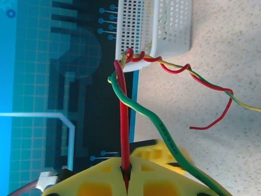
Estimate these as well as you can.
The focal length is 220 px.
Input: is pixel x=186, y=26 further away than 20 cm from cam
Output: yes
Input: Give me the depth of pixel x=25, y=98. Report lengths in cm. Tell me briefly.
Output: Roughly 71.7 cm from the viewpoint.
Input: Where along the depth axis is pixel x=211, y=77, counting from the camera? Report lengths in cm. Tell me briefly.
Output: Roughly 40.9 cm from the viewpoint.
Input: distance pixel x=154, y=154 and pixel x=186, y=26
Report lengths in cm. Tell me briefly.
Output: About 33.0 cm.
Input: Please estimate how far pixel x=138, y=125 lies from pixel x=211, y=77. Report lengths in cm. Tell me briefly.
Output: Roughly 37.6 cm.
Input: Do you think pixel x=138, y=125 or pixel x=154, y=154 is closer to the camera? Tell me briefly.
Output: Should be pixel x=154, y=154.
